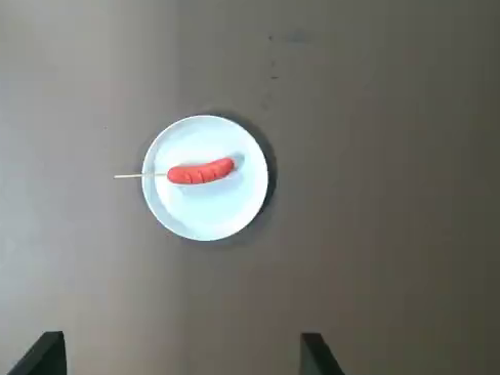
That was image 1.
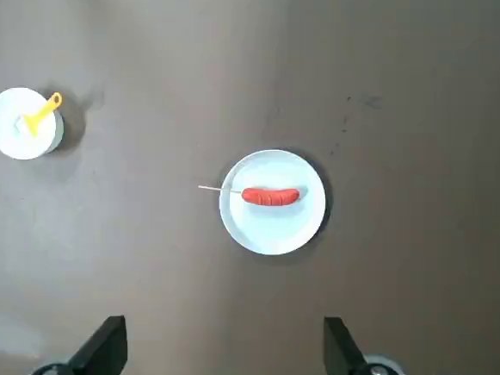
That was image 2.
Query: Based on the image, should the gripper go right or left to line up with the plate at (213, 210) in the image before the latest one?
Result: Right
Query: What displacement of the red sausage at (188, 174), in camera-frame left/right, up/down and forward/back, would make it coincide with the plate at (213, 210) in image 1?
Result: Right 36mm; down 52mm; forward 34mm
